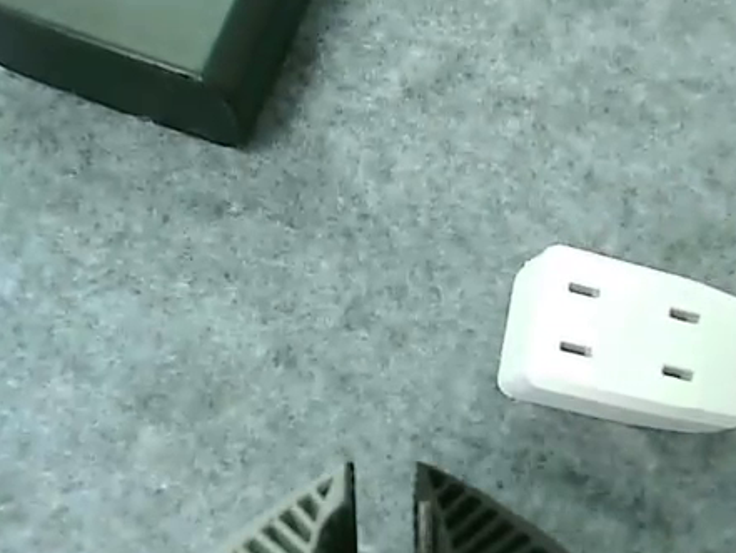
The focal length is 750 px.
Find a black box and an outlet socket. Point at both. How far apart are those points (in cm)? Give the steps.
Black box: at (139, 22), depth ≈ 15.3 cm
Outlet socket: at (628, 341), depth ≈ 14.9 cm
Difference across the image ≈ 11.7 cm
Depth difference = 15.3 - 14.9 = 0.4 cm
Distance = √(difference across the image² + depth difference²) = √(11.7² + 0.4²) = 11.7 cm
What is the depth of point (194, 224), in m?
0.171
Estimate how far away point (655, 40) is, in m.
0.189
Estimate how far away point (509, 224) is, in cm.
17.5
